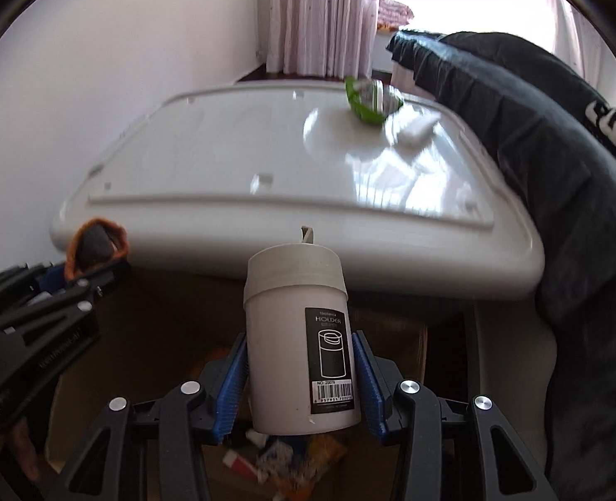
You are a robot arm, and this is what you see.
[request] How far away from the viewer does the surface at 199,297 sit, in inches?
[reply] 10.7
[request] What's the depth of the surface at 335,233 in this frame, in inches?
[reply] 8.0
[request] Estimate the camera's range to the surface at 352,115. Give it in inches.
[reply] 14.3
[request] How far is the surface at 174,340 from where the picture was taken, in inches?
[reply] 15.6
